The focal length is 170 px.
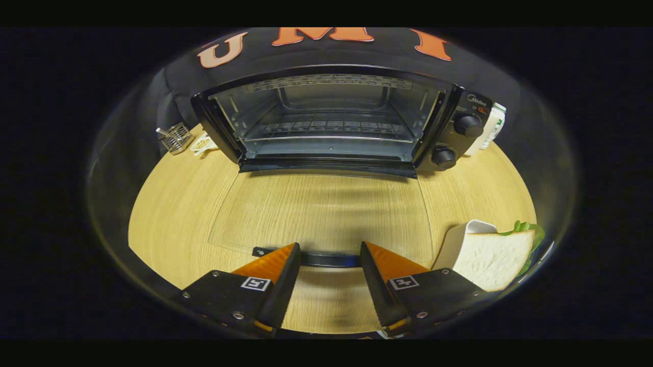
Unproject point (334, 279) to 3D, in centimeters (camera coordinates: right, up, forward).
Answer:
(0.4, -11.0, 15.7)

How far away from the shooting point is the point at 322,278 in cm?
15.8

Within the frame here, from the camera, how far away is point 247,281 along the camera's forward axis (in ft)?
0.229

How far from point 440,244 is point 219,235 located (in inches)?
12.32

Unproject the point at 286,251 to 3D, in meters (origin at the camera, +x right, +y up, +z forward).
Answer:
(-0.037, -0.059, 0.129)

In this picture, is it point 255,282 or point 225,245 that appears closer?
point 255,282

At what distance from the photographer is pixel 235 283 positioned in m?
0.066

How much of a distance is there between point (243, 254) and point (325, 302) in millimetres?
125

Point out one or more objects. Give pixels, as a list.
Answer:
- white plate (459,244)
- white bread sandwich (492,260)

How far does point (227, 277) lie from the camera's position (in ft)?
0.228

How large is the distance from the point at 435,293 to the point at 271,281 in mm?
86

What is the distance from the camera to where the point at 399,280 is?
0.073 meters

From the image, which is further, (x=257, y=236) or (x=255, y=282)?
(x=257, y=236)

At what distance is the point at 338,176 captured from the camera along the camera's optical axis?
23.7 centimetres

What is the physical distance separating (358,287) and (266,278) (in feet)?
0.368

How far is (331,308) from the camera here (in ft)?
0.455

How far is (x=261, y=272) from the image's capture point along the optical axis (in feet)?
0.296
